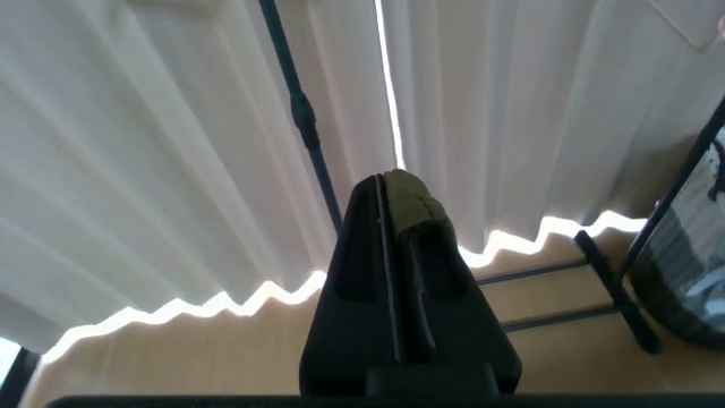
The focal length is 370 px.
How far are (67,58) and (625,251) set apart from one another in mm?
1501

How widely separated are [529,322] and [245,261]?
894mm

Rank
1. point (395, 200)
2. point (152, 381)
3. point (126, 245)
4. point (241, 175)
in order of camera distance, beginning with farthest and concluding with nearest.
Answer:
point (152, 381)
point (126, 245)
point (241, 175)
point (395, 200)

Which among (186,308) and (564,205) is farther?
(186,308)

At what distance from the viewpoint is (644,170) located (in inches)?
42.17

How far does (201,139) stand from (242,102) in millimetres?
117

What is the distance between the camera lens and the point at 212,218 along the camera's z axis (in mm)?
1023

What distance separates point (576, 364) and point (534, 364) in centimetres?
11.0

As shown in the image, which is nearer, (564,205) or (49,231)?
(49,231)

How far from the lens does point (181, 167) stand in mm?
881

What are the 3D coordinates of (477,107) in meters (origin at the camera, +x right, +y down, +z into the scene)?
(0.259, -0.205, 0.817)

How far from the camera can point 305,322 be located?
1244mm

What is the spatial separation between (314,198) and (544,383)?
2.608 ft

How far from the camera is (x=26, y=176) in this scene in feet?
2.719

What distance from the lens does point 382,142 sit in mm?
852

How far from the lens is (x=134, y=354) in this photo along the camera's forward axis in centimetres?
128.7

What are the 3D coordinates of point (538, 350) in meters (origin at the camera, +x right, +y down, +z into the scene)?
(0.510, 0.427, 1.052)

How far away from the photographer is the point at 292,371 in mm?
1146

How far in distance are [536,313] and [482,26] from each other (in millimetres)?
848

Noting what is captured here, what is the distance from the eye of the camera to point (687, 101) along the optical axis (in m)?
0.897

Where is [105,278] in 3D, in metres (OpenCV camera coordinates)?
(-0.786, 0.242, 1.151)

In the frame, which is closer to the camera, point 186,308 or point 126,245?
point 126,245

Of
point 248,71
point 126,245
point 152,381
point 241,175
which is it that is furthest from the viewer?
point 152,381
